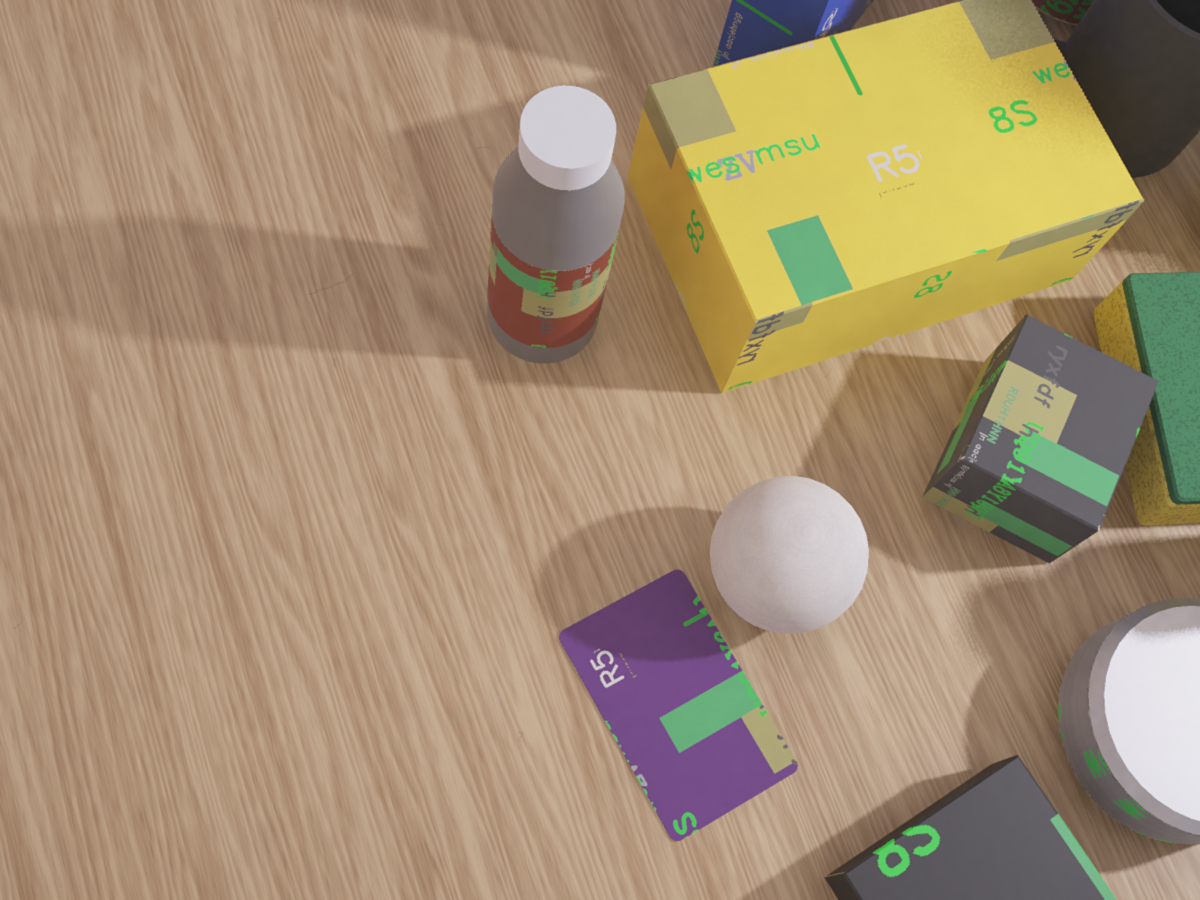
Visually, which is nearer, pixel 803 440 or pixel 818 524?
pixel 818 524

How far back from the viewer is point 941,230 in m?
0.507

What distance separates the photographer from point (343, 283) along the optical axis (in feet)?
1.803

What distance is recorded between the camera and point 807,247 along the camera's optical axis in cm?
49.9

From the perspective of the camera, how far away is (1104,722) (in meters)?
0.483

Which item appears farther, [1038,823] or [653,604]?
[653,604]

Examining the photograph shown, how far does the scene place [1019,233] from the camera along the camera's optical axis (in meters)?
0.510

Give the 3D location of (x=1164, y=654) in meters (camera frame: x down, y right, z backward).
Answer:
(0.073, 0.201, -0.493)

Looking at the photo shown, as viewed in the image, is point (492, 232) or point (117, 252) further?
point (117, 252)

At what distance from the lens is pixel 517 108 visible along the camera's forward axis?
586 mm

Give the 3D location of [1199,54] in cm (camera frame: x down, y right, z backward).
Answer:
(-15.0, 22.7, -52.4)

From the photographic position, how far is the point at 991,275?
1.761ft

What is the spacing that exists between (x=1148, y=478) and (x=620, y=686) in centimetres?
22.1

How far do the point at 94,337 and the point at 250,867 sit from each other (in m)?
0.209

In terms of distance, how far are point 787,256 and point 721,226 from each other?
26 mm

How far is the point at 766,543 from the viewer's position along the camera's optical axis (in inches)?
18.63

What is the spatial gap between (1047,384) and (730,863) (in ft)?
0.690
